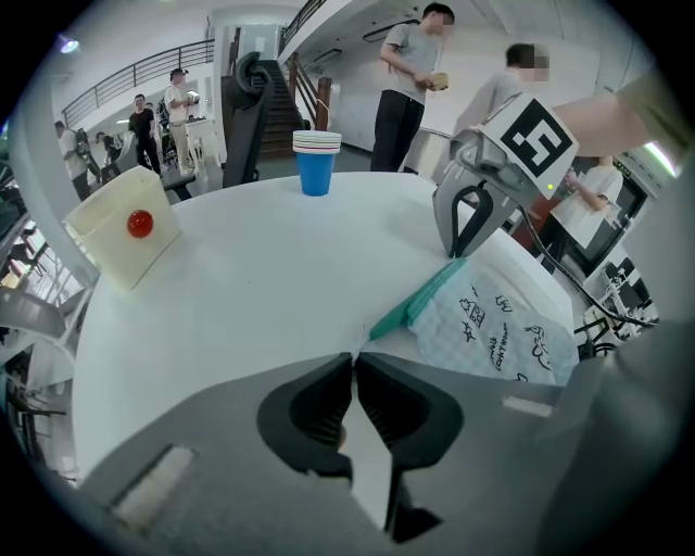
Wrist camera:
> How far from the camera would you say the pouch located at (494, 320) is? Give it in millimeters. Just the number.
118
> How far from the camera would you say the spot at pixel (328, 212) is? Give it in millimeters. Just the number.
228
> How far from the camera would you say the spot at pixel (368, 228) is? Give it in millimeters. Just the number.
212
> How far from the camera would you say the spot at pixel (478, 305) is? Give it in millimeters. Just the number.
130
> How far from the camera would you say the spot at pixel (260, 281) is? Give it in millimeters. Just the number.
136
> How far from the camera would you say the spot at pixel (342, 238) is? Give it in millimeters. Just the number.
191
